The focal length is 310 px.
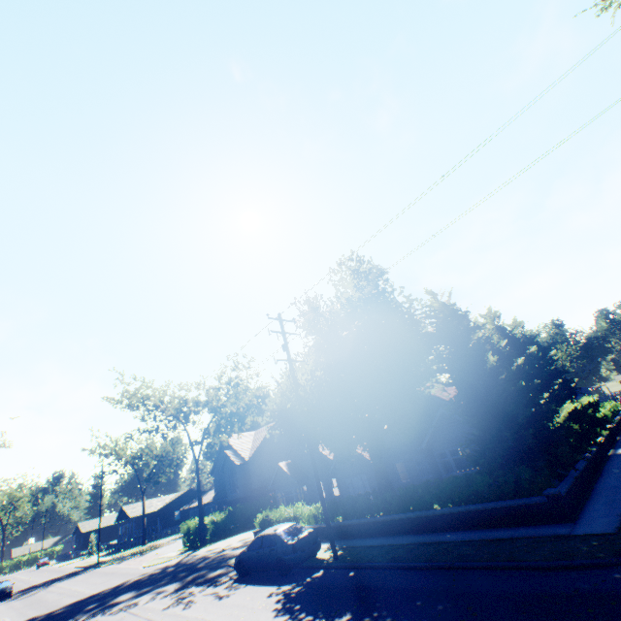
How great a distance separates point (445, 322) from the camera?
650 inches

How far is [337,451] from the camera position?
1605 centimetres

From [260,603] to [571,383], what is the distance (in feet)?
87.1

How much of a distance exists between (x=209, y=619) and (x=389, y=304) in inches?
592

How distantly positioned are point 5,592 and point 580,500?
5013 centimetres

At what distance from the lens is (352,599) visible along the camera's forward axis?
923 cm

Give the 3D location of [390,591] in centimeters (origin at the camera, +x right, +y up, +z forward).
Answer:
(233, -818, 905)

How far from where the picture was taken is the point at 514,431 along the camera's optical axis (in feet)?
45.6

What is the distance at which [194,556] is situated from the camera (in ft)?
80.1

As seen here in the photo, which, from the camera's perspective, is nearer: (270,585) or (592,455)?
(270,585)

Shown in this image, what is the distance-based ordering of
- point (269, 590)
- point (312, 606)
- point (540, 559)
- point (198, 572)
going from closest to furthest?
1. point (540, 559)
2. point (312, 606)
3. point (269, 590)
4. point (198, 572)

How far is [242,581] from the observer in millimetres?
14273

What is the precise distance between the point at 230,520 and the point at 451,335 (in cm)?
3113

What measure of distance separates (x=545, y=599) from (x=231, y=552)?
70.3ft

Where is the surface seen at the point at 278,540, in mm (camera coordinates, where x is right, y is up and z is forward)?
(-1419, -10367, 13969)

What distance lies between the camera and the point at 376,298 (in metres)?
17.8

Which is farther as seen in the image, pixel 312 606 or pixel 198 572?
pixel 198 572

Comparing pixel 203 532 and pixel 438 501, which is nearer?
pixel 438 501

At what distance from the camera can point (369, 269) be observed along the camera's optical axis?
1638 cm

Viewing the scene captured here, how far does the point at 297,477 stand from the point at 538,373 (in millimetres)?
23778

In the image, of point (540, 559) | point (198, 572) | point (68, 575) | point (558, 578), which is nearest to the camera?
point (558, 578)

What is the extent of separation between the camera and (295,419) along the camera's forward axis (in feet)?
62.8

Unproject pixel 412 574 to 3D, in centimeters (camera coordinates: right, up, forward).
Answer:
(322, -832, 977)
